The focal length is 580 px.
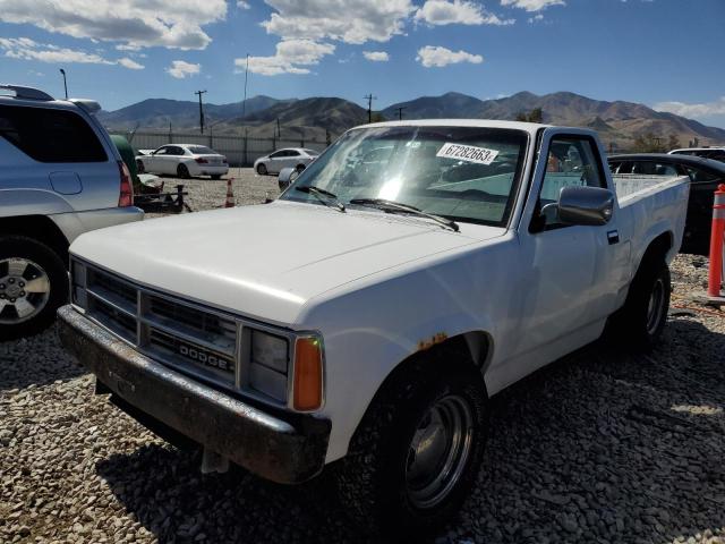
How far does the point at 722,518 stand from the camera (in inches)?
105

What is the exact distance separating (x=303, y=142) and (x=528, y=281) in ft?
159

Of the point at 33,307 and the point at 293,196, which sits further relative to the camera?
the point at 33,307

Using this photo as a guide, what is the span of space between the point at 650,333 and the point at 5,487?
14.9 feet

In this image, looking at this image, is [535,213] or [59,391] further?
[59,391]

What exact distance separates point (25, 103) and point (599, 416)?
494 centimetres

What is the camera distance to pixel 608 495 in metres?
2.81

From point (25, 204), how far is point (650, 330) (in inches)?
200

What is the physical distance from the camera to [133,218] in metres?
5.04

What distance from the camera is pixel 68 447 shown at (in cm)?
309

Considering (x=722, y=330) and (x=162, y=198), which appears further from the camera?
(x=162, y=198)

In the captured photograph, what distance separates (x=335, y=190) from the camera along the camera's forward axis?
3.39 meters

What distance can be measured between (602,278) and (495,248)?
1256mm

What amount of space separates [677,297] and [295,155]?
22.8 metres

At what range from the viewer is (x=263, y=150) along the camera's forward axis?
45469mm

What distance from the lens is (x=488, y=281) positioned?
252cm

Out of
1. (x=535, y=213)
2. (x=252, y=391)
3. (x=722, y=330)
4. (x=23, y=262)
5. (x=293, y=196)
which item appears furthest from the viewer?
(x=722, y=330)

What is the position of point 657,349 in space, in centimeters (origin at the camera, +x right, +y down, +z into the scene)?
(248, 65, 486)

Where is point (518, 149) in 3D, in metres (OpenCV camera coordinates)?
(0.84, -0.66, 3.13)

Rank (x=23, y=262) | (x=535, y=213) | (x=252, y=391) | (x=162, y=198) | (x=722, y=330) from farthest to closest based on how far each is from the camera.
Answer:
(x=162, y=198) > (x=722, y=330) > (x=23, y=262) > (x=535, y=213) > (x=252, y=391)

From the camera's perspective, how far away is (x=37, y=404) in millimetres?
3582

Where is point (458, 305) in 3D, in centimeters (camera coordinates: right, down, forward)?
(39, 14, 235)

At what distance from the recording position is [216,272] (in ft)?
6.94
